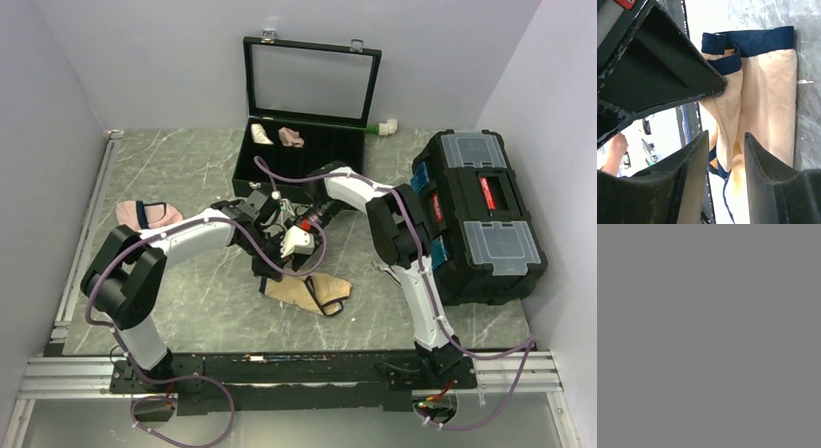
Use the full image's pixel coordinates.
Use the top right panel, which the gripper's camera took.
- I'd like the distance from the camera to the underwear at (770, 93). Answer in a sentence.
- I'd estimate 5.8 inches.
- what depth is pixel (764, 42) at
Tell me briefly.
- Roughly 5.7 inches from the viewpoint.
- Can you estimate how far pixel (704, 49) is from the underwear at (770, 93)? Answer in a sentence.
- My estimate is 2.7 inches.
